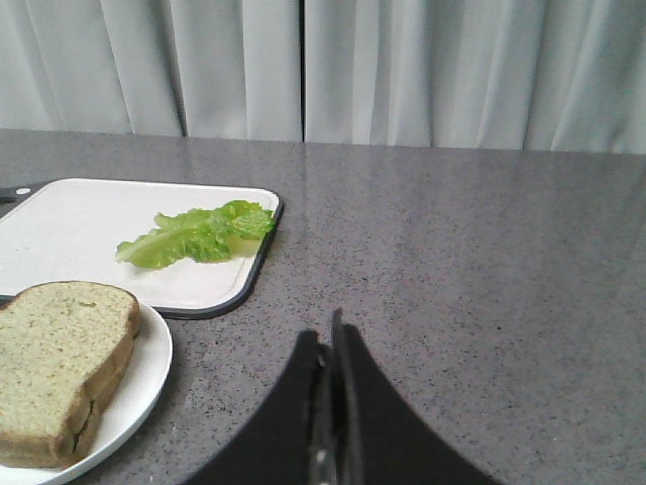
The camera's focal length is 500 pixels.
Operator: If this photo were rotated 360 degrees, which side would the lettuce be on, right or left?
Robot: left
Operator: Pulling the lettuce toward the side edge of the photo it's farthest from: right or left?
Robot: right
